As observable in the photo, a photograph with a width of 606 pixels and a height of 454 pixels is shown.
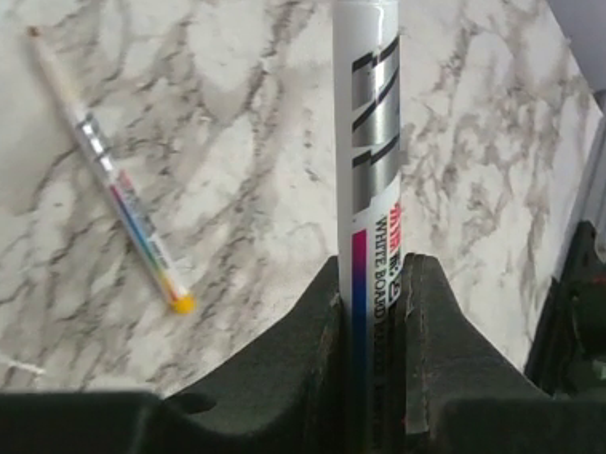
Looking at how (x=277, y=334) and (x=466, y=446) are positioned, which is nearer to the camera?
(x=466, y=446)

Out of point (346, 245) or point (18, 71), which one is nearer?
point (346, 245)

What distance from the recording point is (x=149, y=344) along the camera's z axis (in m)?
0.31

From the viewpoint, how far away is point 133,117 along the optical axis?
0.32m

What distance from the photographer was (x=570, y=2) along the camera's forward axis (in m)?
0.70

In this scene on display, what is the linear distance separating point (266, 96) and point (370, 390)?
287 mm

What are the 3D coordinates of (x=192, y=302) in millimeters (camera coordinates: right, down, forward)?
(-49, 34, 331)

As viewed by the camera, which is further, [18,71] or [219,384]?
[18,71]

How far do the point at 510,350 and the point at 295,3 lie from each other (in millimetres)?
299

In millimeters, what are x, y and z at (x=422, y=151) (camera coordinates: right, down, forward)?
(84, -53, 474)

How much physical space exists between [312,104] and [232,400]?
1.109 ft

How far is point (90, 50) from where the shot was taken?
0.31 metres

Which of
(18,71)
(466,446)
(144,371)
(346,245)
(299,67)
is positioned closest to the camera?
(466,446)

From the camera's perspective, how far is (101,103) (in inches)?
12.31

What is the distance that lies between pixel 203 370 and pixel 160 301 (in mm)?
38

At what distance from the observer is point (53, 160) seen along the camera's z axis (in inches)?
11.63

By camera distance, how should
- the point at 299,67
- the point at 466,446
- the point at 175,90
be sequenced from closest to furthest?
the point at 466,446
the point at 175,90
the point at 299,67

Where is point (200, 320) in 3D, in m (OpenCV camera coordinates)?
(-0.045, 0.042, 0.333)

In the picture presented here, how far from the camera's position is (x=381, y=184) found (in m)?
0.10

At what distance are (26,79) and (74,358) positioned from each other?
0.11 m

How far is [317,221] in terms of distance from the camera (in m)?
0.39

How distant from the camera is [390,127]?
101 millimetres

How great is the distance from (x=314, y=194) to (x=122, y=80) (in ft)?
0.40
